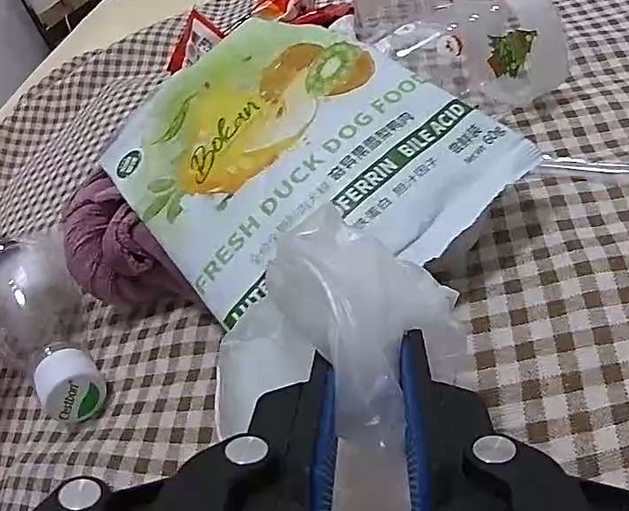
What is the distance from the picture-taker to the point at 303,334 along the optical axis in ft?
0.416

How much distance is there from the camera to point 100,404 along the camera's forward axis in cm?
22.3

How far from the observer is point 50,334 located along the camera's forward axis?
0.234 meters

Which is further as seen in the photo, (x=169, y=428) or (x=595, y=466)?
(x=169, y=428)

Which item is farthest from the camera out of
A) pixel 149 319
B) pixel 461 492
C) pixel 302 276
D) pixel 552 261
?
pixel 149 319

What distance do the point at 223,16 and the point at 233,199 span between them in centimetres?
45.5

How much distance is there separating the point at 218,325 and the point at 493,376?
0.116 meters

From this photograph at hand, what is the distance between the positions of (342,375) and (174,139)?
0.156 meters

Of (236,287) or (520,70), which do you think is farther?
(520,70)

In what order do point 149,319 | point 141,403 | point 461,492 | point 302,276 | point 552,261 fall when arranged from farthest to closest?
point 149,319 > point 141,403 > point 552,261 > point 302,276 > point 461,492

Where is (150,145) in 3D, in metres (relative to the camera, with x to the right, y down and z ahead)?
(-0.075, -0.049, 0.237)

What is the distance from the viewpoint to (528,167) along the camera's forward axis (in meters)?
0.185

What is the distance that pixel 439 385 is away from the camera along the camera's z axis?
0.099 metres

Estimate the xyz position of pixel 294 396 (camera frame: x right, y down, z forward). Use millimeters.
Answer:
(-4, 26, 99)

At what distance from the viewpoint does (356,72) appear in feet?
0.681

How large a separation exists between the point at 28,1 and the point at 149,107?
1621mm

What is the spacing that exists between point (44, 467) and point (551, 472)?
222 mm

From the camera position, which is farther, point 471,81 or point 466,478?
point 471,81

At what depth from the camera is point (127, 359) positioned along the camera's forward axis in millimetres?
241

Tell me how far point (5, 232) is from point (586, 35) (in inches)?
18.11

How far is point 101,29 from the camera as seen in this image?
868 mm

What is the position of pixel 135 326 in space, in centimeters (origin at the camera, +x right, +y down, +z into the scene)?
(-8.8, 3.6, 25.5)

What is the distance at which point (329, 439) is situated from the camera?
0.091 m
